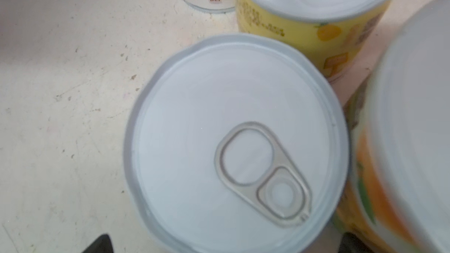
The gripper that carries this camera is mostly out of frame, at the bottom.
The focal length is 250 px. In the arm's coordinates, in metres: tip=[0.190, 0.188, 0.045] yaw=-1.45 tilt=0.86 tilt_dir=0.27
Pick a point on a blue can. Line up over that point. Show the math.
Blue can: at (235, 153)
Spot straight below the gripper: (219, 247)
Gap right in the image ≈ 0.009 m
Gap up in the image ≈ 0.029 m
Image right, in the arm's axes = (cos(yaw), sin(yaw)) = (cos(-1.45), sin(-1.45)) = (0.121, -0.993)
Image up, in the arm's axes = (-sin(yaw), cos(yaw)) = (0.993, 0.121)
Move = gap right * image right + gap up * image up = 0.009 * (0.121, -0.993) + 0.029 * (0.993, 0.121) = (0.030, -0.005) m
Goal = tip + move = (0.190, 0.188) + (0.030, -0.005) = (0.220, 0.183) m
Distance to move = sqrt(0.030^2 + (-0.005)^2) = 0.030 m
Already lined up (within 0.02 m)? 0.030 >= 0.02, so no
